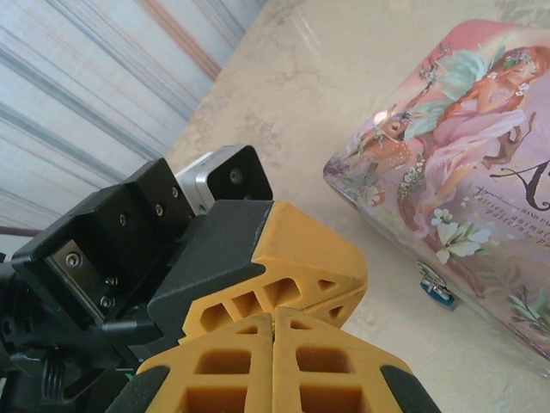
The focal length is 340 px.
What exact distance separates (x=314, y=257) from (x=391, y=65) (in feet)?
1.263

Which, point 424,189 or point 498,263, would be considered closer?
point 498,263

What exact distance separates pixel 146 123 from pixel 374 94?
446mm

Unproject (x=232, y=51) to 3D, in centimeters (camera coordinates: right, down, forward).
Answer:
(-8.9, -33.7, 74.2)

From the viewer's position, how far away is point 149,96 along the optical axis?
0.650m

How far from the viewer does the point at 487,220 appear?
0.660 feet

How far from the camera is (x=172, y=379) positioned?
2.37 inches

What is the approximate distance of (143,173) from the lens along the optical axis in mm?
137

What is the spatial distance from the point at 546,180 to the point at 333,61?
0.353 meters

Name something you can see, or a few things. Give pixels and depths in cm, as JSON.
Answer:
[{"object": "pink illustrated tin", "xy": [464, 155], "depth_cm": 22.7}, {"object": "small blue padlock", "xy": [436, 290], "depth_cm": 22.8}]

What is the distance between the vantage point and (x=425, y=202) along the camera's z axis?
0.747ft

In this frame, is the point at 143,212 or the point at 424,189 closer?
the point at 143,212

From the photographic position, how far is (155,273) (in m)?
0.132

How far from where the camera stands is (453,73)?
259mm

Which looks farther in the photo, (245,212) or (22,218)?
(22,218)

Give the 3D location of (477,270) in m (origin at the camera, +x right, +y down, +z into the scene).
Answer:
(0.117, 0.038, 0.193)

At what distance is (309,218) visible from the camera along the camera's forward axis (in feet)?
0.407
